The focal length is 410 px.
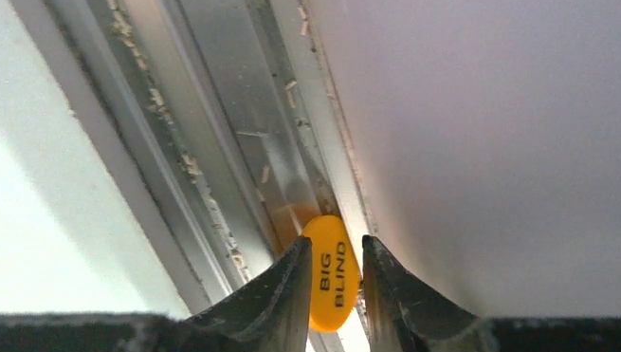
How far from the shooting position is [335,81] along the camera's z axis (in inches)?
6.32

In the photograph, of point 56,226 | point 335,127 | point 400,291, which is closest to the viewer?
point 400,291

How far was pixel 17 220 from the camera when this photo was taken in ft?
0.358

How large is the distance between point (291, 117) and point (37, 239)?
0.093 metres

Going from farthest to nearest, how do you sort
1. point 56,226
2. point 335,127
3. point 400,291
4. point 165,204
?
point 335,127, point 165,204, point 56,226, point 400,291

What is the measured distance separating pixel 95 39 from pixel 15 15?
2.2cm

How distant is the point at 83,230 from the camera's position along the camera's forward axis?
112mm

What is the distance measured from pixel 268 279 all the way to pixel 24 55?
76 millimetres

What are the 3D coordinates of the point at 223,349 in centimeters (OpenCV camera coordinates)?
(-1.0, 1.9, 4.5)

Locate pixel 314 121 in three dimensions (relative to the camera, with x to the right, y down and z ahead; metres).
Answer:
(0.002, -0.022, 0.166)

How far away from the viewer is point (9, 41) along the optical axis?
0.316ft

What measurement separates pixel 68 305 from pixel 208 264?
0.042m

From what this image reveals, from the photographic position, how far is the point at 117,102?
0.122 meters

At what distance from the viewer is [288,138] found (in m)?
0.166

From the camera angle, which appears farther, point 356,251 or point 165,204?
point 356,251

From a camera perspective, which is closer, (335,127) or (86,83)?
(86,83)

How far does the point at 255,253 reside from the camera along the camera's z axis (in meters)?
0.149

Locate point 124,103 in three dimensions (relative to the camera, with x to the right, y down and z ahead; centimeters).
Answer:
(-5.4, -2.1, 12.2)

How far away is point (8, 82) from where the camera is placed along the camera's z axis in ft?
0.324

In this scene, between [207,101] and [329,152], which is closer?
[207,101]

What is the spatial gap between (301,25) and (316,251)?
3.36 inches

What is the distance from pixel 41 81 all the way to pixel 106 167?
0.024 m

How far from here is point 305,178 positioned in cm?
17.2
